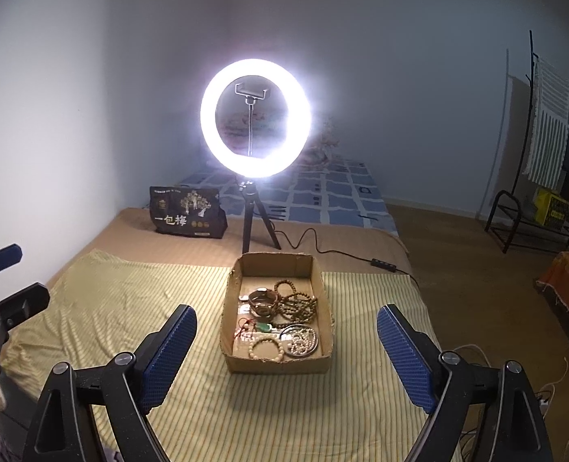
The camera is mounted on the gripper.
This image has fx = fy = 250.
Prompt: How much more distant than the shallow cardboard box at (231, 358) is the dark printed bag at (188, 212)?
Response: 36.4 cm.

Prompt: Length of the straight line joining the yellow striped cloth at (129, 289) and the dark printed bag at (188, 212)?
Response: 28.0 cm.

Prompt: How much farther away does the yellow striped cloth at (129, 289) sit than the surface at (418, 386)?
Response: 42.6 cm.

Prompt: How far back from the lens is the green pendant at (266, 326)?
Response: 43.0 cm.

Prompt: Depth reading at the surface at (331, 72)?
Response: 143.2 cm.

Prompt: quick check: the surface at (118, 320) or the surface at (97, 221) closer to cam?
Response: The surface at (118, 320).

